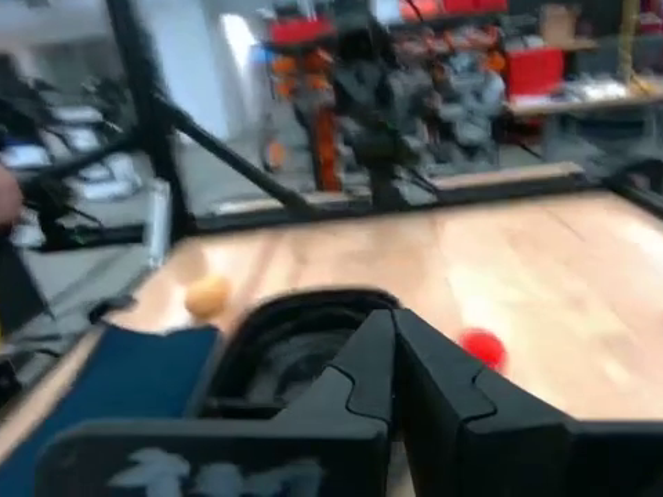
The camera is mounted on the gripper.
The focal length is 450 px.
Q1. Whether the bright red ball located at column 479, row 343 is to the gripper's right.
A1. yes

Q2. how much further forward from the gripper tips to the bright red ball located at column 479, row 343
Report lengths in cm. Just the number.
A2. 21

Q3. How far does the tan-orange ball located at column 207, row 294 sit to either side of the jaws, in cm? Just the number. Count left as positive.
A3. +17

Q4. How far is the tan-orange ball located at column 207, row 294 beyond where the jaws currently end, along the gripper axis, in cm? Just the number.
A4. 36

